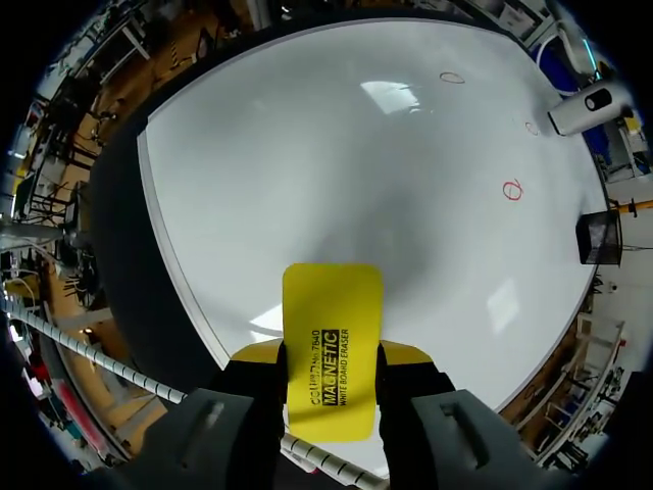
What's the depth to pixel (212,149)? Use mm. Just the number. 165
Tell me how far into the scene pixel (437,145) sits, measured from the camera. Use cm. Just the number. 17
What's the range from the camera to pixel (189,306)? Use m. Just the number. 0.16
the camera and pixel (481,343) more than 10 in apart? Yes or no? no
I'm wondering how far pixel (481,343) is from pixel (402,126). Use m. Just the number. 0.23
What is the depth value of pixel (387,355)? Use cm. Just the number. 9
